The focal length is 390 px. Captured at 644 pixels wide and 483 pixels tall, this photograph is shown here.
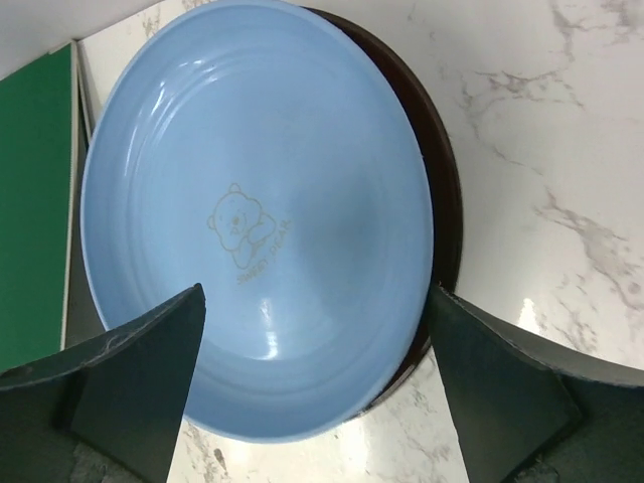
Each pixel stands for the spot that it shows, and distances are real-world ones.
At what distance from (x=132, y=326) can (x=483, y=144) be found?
0.177 m

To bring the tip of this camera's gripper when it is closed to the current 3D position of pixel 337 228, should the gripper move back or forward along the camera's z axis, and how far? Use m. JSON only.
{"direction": "forward", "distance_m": 0.030}

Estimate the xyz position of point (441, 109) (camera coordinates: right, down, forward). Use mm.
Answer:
(63, -69, 203)

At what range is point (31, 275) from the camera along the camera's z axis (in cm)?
26.4

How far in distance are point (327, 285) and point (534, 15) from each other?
0.527 ft

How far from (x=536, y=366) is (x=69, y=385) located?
0.087 meters

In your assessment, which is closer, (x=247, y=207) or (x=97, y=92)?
(x=247, y=207)

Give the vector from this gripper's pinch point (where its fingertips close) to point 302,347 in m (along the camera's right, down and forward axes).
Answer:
(-0.007, 0.030, 0.040)

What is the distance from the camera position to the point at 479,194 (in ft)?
0.655

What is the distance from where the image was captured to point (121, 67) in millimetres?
282

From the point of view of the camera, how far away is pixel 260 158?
0.196 meters

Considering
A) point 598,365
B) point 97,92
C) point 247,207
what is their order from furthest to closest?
1. point 97,92
2. point 247,207
3. point 598,365

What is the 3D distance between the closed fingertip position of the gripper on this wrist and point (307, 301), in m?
0.040

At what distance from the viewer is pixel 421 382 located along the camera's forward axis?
0.717ft

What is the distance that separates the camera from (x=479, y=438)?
0.102 m

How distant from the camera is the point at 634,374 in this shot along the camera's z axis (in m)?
0.070

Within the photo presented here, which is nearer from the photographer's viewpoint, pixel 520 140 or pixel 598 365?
pixel 598 365

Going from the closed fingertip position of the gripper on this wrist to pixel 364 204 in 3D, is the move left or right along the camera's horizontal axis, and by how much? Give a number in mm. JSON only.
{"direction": "right", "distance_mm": 21}

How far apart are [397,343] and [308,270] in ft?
0.190

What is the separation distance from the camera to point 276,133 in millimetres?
190

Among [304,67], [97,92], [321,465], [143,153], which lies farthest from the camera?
[97,92]

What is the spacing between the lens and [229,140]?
0.664 feet

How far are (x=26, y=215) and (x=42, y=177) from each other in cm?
3.0

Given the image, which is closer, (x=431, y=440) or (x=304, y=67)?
(x=304, y=67)

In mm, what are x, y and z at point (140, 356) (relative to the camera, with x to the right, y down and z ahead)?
(-44, 28, 96)

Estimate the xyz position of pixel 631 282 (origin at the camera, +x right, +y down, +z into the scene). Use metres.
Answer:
(0.143, 0.018, 0.178)

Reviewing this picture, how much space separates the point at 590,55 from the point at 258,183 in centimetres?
16.5
